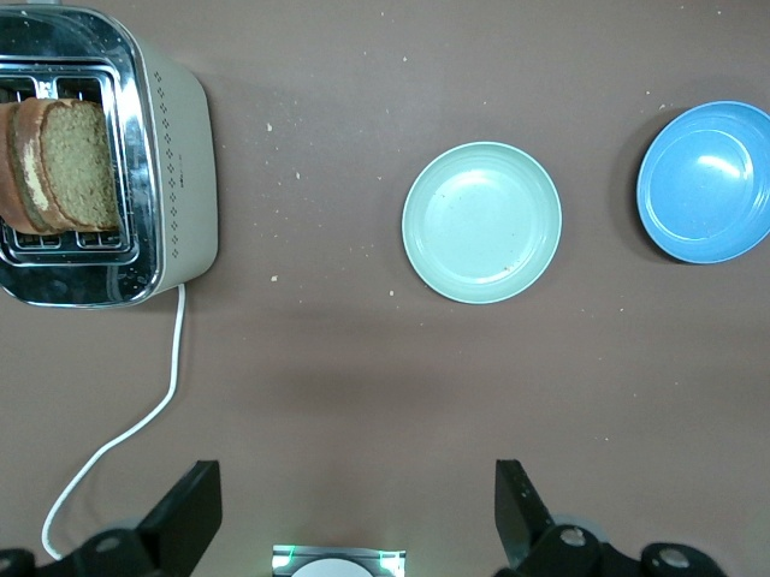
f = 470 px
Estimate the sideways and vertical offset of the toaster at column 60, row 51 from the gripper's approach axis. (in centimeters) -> It's 25 centimeters left and 24 centimeters up in the gripper's frame.
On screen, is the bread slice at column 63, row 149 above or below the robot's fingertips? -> The bread slice at column 63, row 149 appears above the robot's fingertips in the image.
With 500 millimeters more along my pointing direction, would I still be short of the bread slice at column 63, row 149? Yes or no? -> No
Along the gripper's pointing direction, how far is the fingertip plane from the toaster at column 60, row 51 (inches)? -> Approx. 9 inches.
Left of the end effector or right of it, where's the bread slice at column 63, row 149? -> For the bread slice at column 63, row 149, it's left.
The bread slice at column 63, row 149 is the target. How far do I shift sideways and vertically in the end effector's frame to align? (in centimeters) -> You'd move 25 centimeters left and 16 centimeters up.
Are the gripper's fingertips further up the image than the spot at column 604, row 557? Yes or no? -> Yes.
